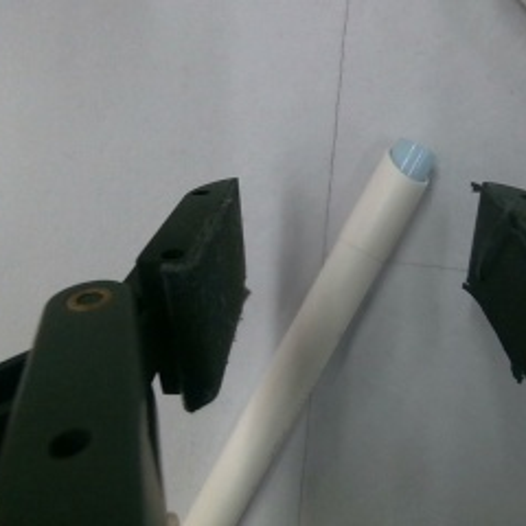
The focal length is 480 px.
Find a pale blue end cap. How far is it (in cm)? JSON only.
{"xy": [413, 158], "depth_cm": 11.2}
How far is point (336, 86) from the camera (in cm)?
12.1
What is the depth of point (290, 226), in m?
0.126
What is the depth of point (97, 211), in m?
0.133
